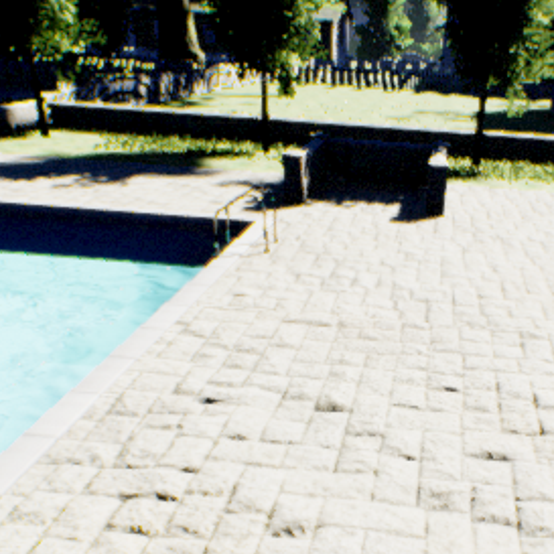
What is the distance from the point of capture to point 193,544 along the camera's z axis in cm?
470

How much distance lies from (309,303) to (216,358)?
210 cm

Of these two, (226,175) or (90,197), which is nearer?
(90,197)

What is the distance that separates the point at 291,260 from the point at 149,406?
5.08 metres

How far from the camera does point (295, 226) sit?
13.4 m

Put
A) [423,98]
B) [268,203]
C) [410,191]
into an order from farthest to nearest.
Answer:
[423,98]
[410,191]
[268,203]

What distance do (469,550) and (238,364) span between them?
379cm

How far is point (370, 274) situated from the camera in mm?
10578

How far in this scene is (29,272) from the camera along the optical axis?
15.3 m

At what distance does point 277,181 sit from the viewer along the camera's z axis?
17.6m

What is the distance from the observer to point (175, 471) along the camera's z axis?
18.4 feet

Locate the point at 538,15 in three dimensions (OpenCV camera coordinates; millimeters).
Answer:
(6584, -6412, 16720)

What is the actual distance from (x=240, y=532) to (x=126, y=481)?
3.94 feet

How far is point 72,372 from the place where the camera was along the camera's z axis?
510 inches

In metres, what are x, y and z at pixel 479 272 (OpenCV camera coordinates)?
(3.40, -0.07, 10.67)

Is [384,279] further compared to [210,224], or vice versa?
[210,224]

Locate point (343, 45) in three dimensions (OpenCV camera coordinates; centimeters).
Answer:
(806, -2460, 7729)

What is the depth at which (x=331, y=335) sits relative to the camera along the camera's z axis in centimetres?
828

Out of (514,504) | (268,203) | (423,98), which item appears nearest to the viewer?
(514,504)

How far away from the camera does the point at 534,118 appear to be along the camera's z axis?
35666mm

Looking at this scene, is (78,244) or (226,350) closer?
(226,350)

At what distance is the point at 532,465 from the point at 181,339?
4.54 meters

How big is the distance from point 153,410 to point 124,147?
53.3 feet
